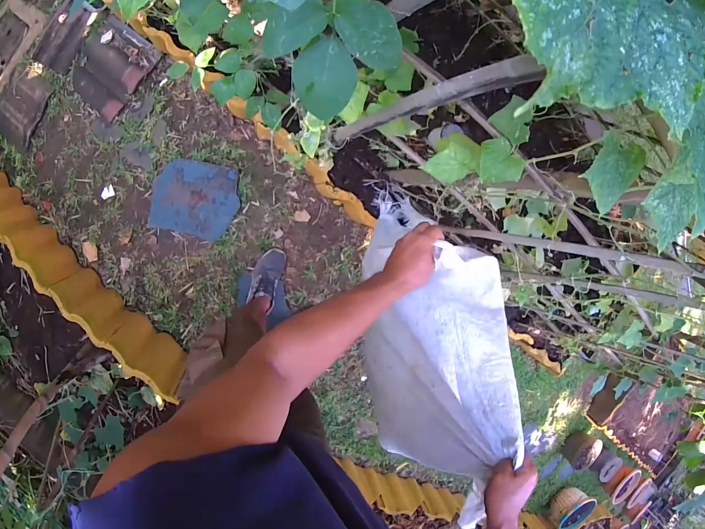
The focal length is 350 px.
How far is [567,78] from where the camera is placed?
0.264 feet

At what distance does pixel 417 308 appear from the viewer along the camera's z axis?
1.943 ft

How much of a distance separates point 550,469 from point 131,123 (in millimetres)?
3295

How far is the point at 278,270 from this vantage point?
1.295 meters

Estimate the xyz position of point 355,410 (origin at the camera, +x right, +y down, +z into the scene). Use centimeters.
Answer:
(0.3, 66.6, 150.2)

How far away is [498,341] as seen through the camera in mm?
511

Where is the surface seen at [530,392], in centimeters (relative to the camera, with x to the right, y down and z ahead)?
(103.4, 75.3, 174.7)

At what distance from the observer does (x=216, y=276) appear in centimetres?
127.7

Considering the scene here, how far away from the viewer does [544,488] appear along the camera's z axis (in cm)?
199.4

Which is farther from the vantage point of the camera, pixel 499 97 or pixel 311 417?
pixel 311 417

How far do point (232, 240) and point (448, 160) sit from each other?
3.075ft

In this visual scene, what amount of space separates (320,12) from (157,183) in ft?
3.782

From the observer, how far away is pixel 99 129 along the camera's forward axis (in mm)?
1011

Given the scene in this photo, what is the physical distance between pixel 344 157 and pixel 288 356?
819 millimetres

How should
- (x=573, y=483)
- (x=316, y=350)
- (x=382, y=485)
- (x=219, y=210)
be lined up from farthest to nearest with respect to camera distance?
(x=573, y=483)
(x=382, y=485)
(x=219, y=210)
(x=316, y=350)

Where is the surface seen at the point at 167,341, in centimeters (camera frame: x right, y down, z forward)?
(-74.1, 29.5, 121.9)

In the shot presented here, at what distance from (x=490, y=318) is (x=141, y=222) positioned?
4.053ft

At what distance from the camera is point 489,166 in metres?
0.497

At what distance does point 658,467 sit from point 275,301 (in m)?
4.301

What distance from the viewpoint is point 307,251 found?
1351mm

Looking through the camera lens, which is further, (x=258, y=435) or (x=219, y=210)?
(x=219, y=210)

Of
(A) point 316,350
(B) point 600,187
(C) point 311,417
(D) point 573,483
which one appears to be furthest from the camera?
(D) point 573,483
